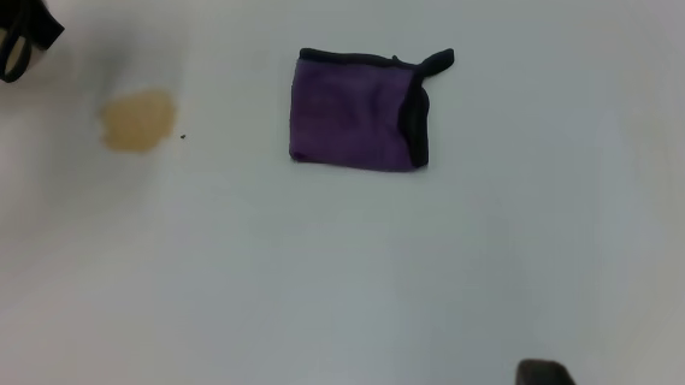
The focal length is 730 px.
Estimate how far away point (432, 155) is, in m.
0.592
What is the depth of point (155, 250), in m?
0.544
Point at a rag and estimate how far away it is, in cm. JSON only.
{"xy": [355, 112], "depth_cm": 60.2}
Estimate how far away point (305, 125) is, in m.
0.591
